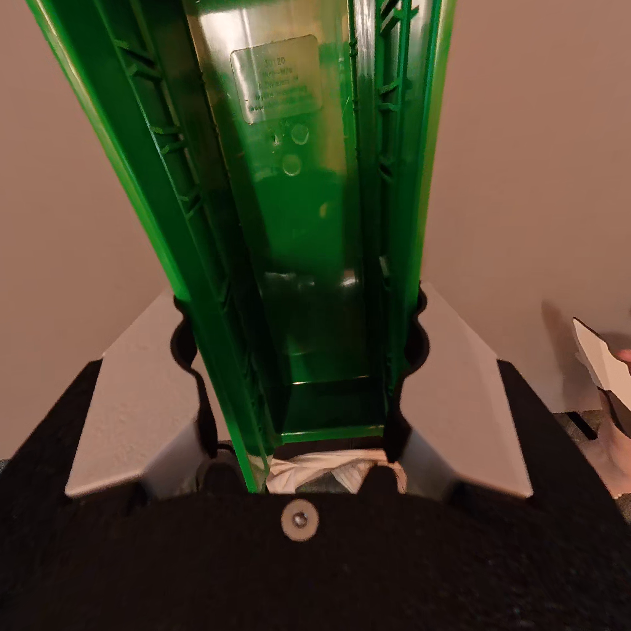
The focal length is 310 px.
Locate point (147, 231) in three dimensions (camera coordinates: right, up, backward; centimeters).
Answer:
(-5.7, 2.9, -10.0)

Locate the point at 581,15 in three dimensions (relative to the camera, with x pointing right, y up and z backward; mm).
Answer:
(180, 205, -213)

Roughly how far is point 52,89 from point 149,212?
0.24 m

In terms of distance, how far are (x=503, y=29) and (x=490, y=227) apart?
0.471 feet

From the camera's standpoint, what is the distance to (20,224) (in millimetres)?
275

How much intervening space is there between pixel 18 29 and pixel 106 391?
29.9 cm

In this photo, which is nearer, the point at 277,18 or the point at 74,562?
the point at 74,562

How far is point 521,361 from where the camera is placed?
38.8 cm

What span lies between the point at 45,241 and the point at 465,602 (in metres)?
0.39

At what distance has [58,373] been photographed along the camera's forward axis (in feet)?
1.25

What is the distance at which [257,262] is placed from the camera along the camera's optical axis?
0.630 ft

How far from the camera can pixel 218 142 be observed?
15.5cm

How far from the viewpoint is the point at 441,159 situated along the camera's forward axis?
260 mm

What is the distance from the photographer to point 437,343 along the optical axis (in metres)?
0.10

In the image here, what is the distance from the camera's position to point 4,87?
21.9cm

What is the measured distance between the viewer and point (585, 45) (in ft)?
0.73

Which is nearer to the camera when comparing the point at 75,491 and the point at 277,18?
the point at 75,491

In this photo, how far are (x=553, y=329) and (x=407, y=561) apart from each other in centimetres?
40.5

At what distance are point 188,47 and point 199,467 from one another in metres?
0.17

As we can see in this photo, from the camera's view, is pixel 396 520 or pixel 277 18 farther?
pixel 277 18

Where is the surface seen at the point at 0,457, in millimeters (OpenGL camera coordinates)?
(-508, -227, -475)
